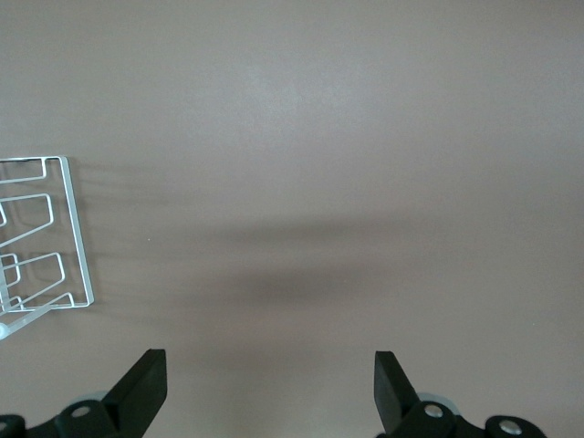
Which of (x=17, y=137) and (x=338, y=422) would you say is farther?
(x=338, y=422)

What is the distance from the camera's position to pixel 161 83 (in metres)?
0.48

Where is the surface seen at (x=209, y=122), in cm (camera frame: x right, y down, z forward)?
(-11.9, -14.0, 49.2)

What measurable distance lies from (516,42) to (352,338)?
0.48 meters

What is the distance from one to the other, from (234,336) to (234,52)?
0.42 meters

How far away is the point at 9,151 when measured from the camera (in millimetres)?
500

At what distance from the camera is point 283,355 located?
562 mm

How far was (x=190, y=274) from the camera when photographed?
0.54 m

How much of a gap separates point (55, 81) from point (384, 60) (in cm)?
45.1

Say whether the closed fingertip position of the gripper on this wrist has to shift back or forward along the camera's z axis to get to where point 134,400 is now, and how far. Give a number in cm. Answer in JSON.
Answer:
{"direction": "back", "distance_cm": 4.4}

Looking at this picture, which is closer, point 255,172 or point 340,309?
point 255,172

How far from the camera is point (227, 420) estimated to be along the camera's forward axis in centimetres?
58.6

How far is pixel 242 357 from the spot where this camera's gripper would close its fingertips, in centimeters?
43.3

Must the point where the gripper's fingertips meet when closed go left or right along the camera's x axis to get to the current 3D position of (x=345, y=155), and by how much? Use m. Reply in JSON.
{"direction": "right", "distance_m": 0.082}

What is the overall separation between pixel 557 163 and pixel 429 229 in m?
0.20

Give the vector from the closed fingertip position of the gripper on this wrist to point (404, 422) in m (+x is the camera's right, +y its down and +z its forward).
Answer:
(0.042, -0.005, -0.064)

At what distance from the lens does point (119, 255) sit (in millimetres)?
531

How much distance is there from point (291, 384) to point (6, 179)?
0.53m

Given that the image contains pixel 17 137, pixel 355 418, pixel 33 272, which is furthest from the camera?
pixel 355 418

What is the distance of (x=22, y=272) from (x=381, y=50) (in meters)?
0.62

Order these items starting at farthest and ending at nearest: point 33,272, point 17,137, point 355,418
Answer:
point 355,418, point 33,272, point 17,137

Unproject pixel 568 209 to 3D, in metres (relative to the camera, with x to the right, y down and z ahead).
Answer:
(0.403, -0.020, 0.515)

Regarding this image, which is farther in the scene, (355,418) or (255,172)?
(355,418)

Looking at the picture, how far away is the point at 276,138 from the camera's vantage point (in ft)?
1.63

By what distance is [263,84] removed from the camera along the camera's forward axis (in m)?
0.48

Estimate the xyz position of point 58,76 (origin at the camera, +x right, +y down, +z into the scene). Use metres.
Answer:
(-0.323, -0.201, 0.480)

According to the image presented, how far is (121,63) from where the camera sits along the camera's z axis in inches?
18.77
